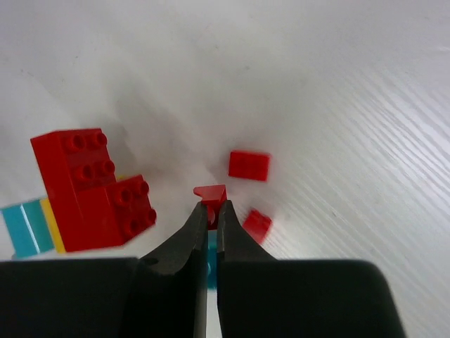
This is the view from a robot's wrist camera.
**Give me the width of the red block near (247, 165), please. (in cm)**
Approximately 1.6 centimeters.

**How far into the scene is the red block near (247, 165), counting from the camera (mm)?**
163 millimeters.

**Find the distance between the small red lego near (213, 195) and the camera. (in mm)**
It's roughly 151 millimeters from the lens.

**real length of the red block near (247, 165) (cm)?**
2.4 centimeters, roughly.

